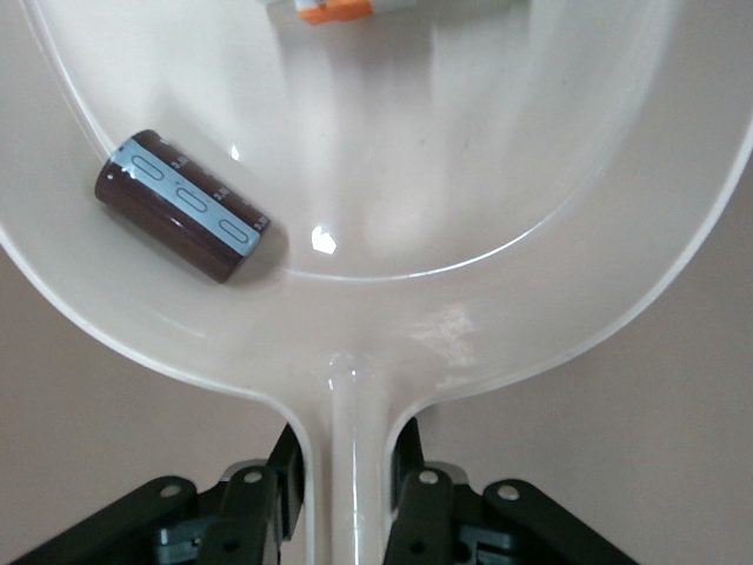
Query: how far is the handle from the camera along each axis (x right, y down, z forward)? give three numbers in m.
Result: (-0.008, 0.049, 0.139)
